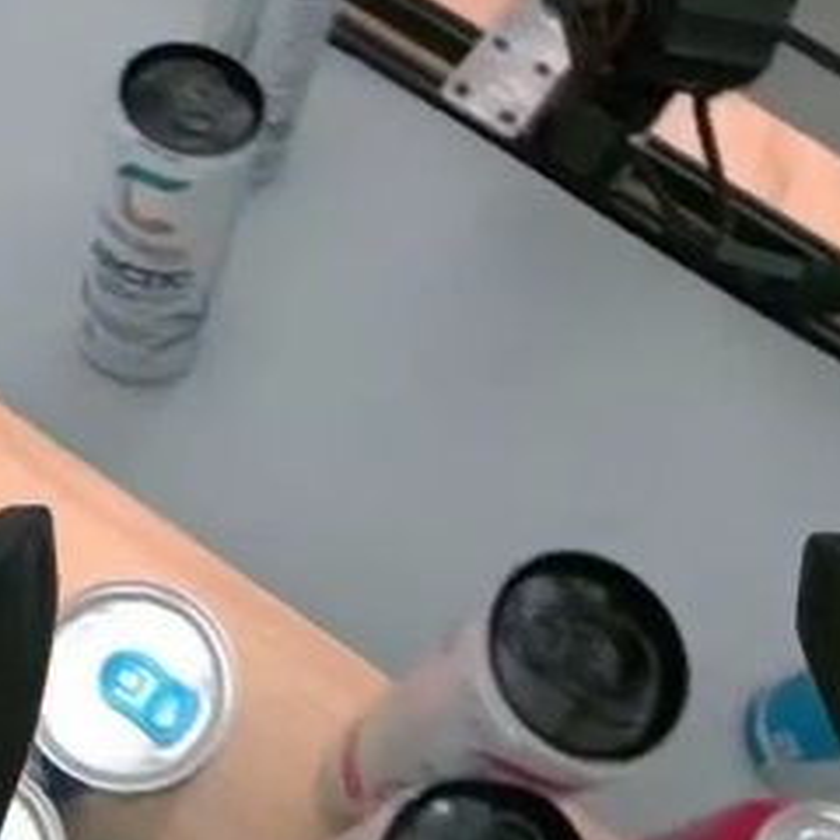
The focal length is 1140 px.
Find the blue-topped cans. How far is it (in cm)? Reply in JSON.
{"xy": [138, 698], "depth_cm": 26.6}
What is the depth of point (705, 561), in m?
0.54
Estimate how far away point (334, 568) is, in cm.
49.0
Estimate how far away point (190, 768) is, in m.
0.26
